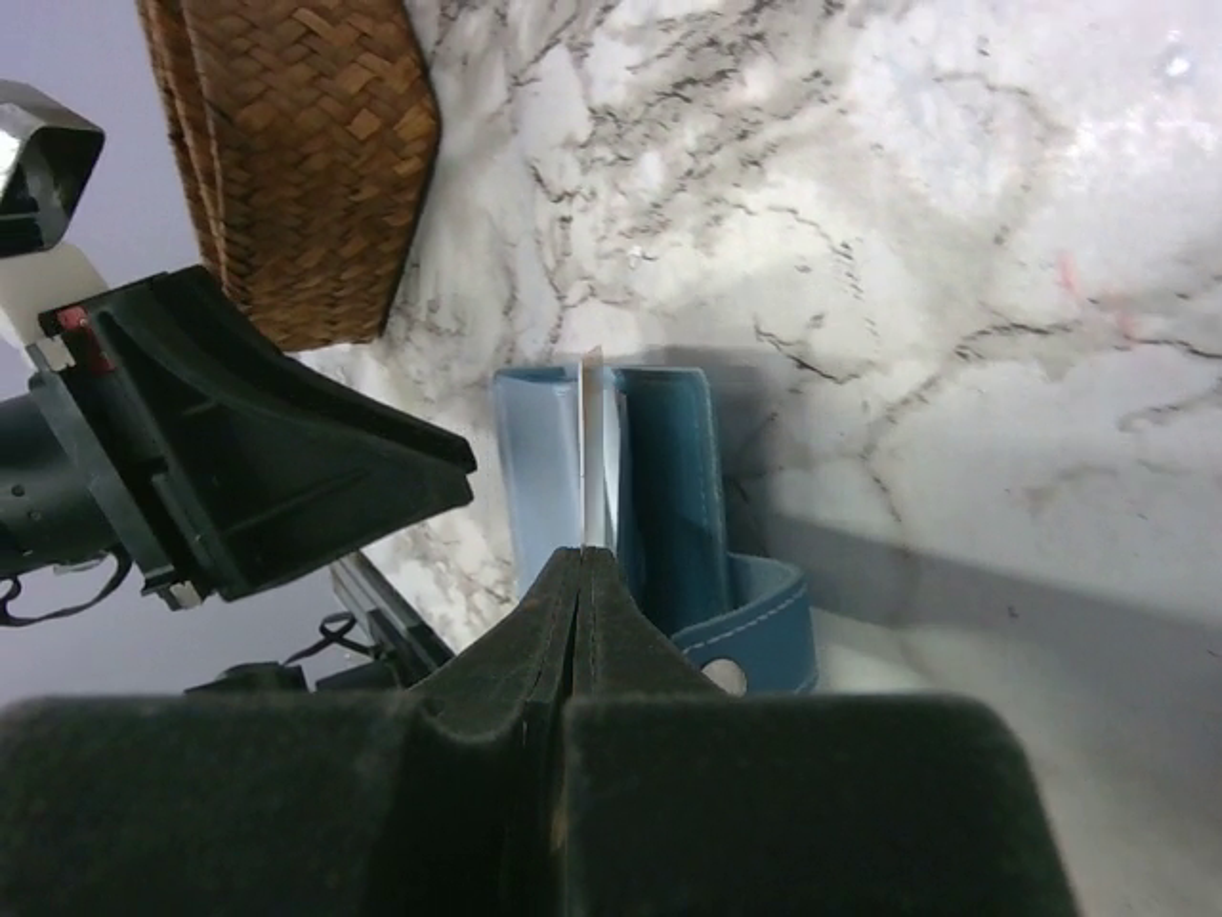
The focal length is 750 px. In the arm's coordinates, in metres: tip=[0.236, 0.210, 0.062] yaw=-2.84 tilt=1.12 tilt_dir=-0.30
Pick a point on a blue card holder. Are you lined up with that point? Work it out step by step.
Blue card holder: at (694, 574)
Going straight down, the gripper lands at: (774, 510)
Offset right in the image ≈ -0.013 m
Offset up in the image ≈ -0.019 m
Image right, in the arm's axes = (cos(yaw), sin(yaw)) = (cos(-2.84), sin(-2.84)) = (-0.955, -0.297)
Image up, in the arm's axes = (-sin(yaw), cos(yaw)) = (0.297, -0.955)
Move = offset right × image right + offset up × image up = -0.013 × (-0.955, -0.297) + (-0.019) × (0.297, -0.955) = (0.007, 0.022) m
New position = tip + move = (0.236, 0.210) + (0.007, 0.022) = (0.243, 0.232) m
Length of the move = √(0.007² + 0.022²) = 0.023 m
Lined up (within 0.02 m)? 0.023 ≥ 0.02, so no
